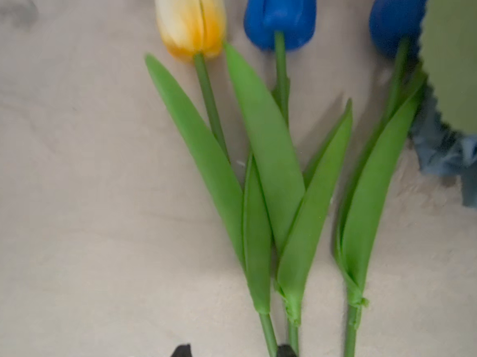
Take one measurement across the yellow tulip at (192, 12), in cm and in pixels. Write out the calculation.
Actual span ≈ 3.1 cm
Edges: (156, 16), (225, 9)
Apparent span = √((225 − 156)² + (16 − 9)²) = 69 px
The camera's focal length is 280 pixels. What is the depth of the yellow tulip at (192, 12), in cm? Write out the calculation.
Distance = focal length × actual span / apparent span = 280 × 3.1 / 69 = 12.6 cm
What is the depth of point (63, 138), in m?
0.15
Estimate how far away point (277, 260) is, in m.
0.14
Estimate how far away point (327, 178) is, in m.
0.13
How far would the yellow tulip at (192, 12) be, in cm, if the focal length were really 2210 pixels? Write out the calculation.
Distance = focal length × actual span / apparent span = 2210 × 3.1 / 69 = 99.3 cm
